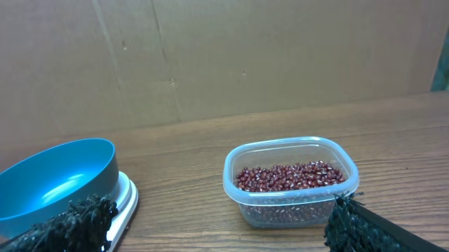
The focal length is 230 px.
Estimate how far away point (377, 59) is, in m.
0.56
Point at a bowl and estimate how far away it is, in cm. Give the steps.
Position in the image: (293, 208)
Opposite edges: (224, 188), (357, 176)
Size in pixels = sqrt((357 - 224)^2 + (188 - 176)^2) = 134 px
Real size: about 15.1 cm
Depth = focal length * real size / size in pixels = 230 * 15.1 / 134 = 25.9 cm
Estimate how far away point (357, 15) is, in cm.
51.9
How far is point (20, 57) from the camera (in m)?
0.59
